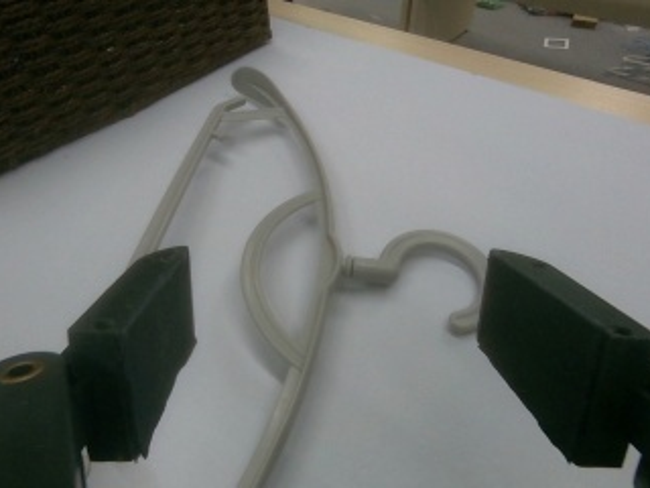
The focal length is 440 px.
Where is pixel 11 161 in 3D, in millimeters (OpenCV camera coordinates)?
(-230, -61, 307)

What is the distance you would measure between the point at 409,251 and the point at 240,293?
0.314ft

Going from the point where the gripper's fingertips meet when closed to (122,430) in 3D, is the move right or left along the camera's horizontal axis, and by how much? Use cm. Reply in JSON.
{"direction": "left", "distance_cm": 3.4}

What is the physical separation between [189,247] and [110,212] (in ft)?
0.221

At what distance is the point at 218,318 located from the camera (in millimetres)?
226

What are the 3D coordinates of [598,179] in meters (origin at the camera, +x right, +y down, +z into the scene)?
(0.179, -0.042, 0.302)

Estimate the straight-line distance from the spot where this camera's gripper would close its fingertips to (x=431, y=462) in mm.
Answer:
110

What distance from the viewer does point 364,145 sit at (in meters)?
0.331

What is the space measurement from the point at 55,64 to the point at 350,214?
239mm

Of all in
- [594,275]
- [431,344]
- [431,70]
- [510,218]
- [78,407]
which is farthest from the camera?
[431,70]

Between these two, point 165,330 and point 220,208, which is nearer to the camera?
point 165,330

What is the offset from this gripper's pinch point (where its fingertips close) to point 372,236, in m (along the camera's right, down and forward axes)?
(0.027, -0.013, 0.153)

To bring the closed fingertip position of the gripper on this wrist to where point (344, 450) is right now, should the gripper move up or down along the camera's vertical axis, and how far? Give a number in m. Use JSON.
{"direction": "down", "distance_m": 0.076}

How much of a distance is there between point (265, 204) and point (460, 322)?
139 millimetres

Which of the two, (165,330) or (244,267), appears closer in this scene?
(165,330)

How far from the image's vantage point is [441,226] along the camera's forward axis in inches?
10.70

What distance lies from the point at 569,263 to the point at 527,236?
2.6 cm

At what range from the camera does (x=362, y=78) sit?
0.406m

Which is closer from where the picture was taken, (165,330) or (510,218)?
(165,330)

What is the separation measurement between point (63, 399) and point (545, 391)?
3.12 inches

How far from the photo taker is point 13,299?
23.2 centimetres

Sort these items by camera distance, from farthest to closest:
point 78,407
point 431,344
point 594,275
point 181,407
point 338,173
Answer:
point 338,173 → point 594,275 → point 431,344 → point 181,407 → point 78,407

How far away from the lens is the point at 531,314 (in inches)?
3.39

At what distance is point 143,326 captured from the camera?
72mm

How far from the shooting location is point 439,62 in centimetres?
46.3

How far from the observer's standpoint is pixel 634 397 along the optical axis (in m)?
0.072

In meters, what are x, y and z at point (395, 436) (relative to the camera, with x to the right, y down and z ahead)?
(0.029, 0.080, 0.185)
